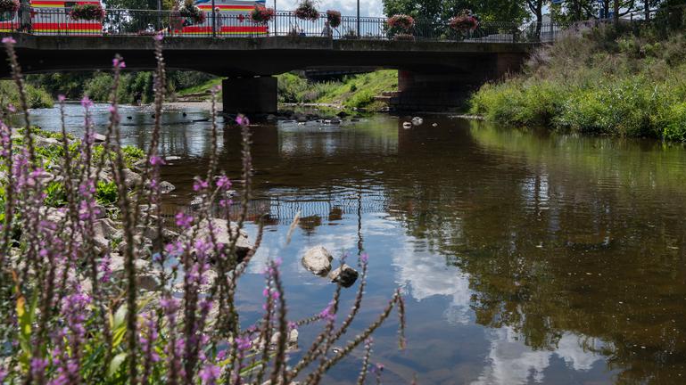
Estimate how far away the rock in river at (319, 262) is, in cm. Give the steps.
Edge pixels: (301, 260), (333, 260)
Actual size ≈ 30.9 cm
Size in the image = 333 - 301 = 32 px
Focal length ≈ 670 px
Depth = focal length × actual size / size in the image = 670 × 30.9 / 32 = 647.0 cm
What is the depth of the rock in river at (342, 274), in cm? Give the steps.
Edge pixels: (332, 270), (355, 282)
Actual size ≈ 23.2 cm
Size in the image = √((355 - 332)² + (282 - 270)²) = 26 px
Depth = focal length × actual size / size in the image = 670 × 23.2 / 26 = 597.8 cm
